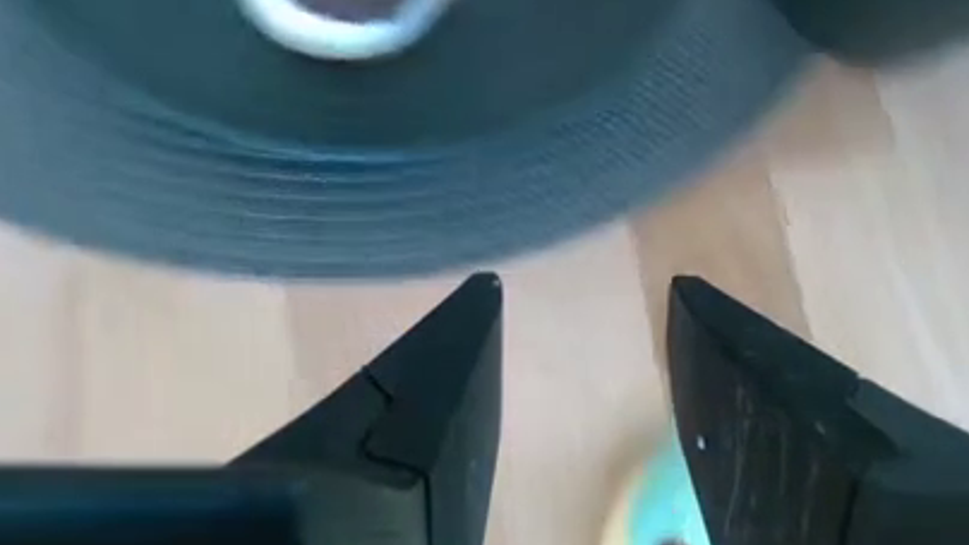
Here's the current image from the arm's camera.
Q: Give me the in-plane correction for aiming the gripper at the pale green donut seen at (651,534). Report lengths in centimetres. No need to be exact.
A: right 2 cm, then down 7 cm
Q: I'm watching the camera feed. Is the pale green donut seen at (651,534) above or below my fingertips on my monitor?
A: below
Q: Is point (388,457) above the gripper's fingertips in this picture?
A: no
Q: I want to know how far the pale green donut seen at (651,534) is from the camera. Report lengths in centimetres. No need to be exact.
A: 17 cm
